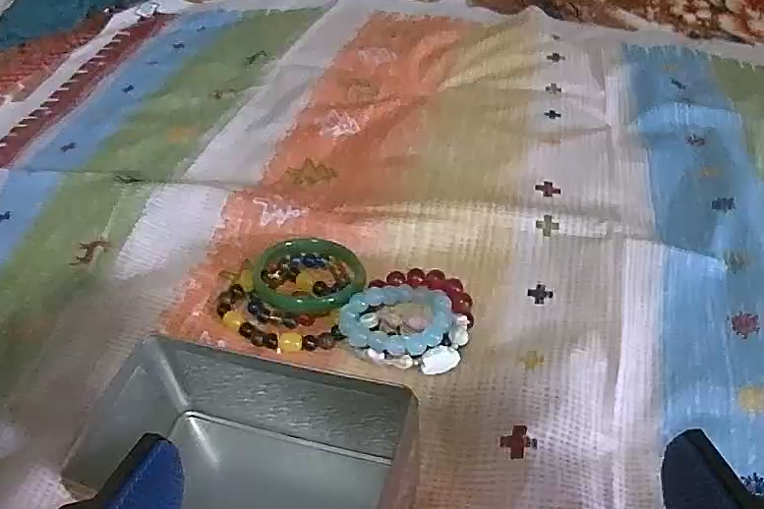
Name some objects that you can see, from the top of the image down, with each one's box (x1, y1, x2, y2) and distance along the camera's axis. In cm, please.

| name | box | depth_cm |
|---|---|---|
| red bead bracelet | [368, 266, 473, 319] | 38.9 |
| light blue bead bracelet | [338, 286, 454, 358] | 35.1 |

